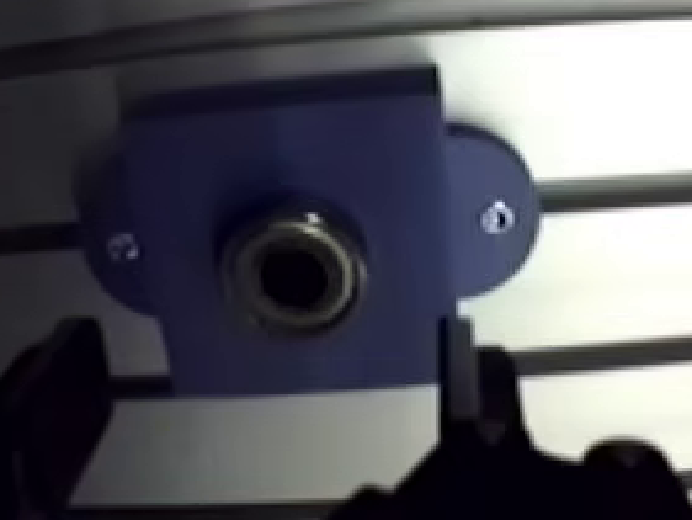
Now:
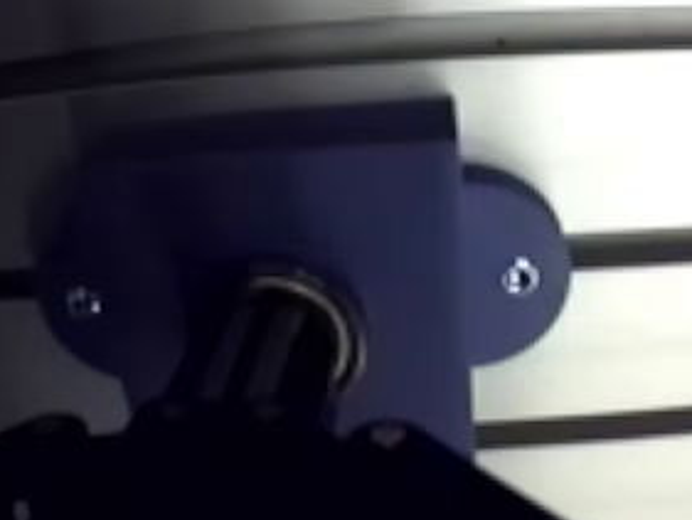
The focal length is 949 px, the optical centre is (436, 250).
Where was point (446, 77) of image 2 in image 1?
[431, 49]
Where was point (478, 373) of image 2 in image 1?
[465, 304]
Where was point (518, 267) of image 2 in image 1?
[496, 209]
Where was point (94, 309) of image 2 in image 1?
[132, 254]
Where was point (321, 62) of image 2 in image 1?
[326, 38]
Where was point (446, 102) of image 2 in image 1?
[432, 70]
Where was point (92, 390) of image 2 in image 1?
[132, 331]
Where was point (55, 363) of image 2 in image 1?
[92, 307]
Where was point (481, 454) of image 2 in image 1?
hidden
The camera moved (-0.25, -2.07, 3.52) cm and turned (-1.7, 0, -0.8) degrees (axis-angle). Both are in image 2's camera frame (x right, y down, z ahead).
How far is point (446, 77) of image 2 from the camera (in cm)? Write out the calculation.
In image 1: (431, 49)
Lens distortion: small
Corrected for the turn = (431, 49) rotated by (1.7, 0, 0.8) degrees = (434, 19)
Shift in y = 19 − 77 = -58 px
Pixels from centre = 19 − 250 = -231 px
Depth = (focal length × move down − pixels from centre × move ahead) ÷ shift = (949 × (-2.07) − (-231) × 3.52) ÷ (-58) = (-1964.43 − (-813.12)) ÷ (-58) = -1151.31 ÷ (-58) = 19.9 cm
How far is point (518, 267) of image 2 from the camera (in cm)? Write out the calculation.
In image 1: (496, 209)
Lens distortion: small
Corrected for the turn = (496, 209) rotated by (1.7, 0, 0.8) degrees = (497, 182)
Shift in y = 182 − 267 = -85 px
Pixels from centre = 182 − 250 = -68 px
Depth = (focal length × move down − pixels from centre × move ahead) ÷ shift = (949 × (-2.07) − (-68) × 3.52) ÷ (-85) = (-1964.43 − (-239.36)) ÷ (-85) = -1725.07 ÷ (-85) = 20.3 cm
